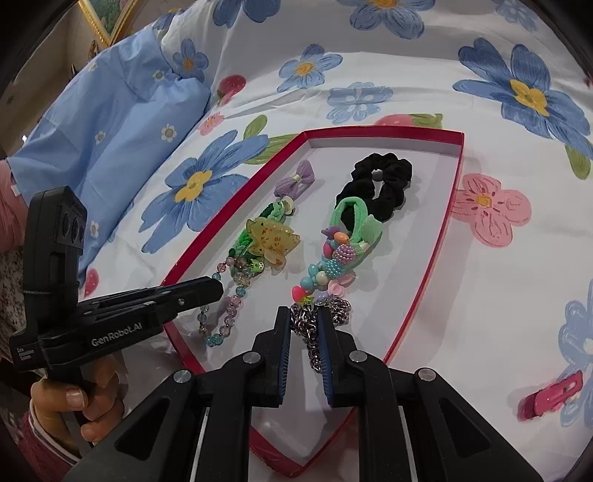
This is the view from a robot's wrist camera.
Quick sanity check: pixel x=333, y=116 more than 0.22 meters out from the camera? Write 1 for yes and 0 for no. 1
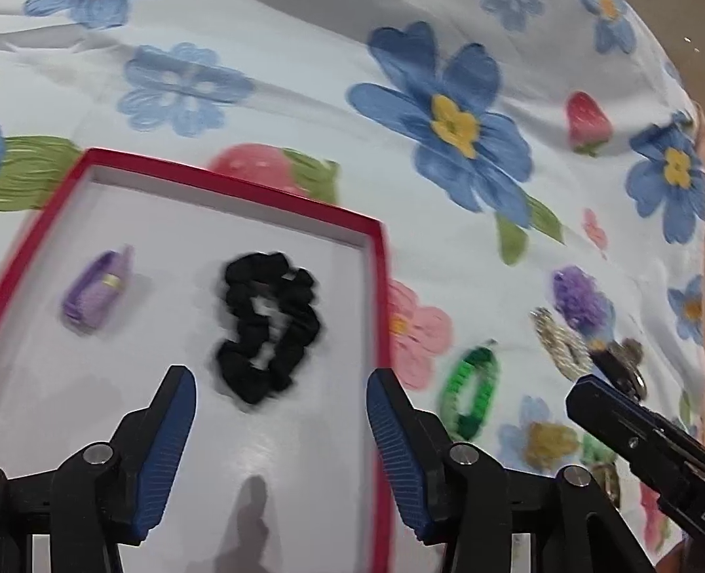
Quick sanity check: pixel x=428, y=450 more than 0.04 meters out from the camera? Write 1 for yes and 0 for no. 1
